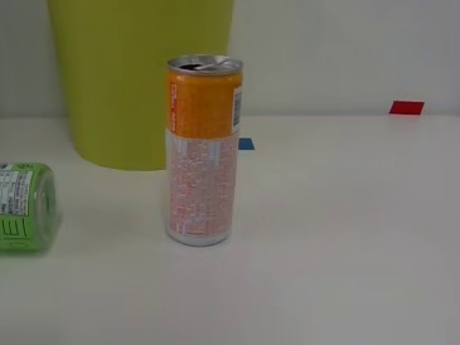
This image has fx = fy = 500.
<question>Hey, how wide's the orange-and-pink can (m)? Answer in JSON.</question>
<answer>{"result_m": 0.05}</answer>
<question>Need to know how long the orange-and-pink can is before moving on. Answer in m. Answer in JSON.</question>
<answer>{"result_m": 0.14}</answer>
